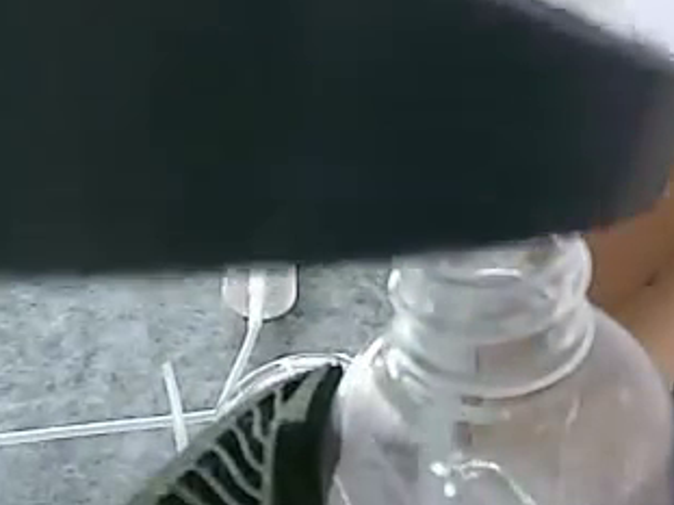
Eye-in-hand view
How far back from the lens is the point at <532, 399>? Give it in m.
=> 0.103 meters
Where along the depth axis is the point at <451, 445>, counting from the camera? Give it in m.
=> 0.104 meters
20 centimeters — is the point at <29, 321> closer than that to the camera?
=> no
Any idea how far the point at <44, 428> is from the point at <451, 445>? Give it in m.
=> 0.222 meters
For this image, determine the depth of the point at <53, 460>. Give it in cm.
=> 29.1 centimeters
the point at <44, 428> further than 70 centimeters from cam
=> no
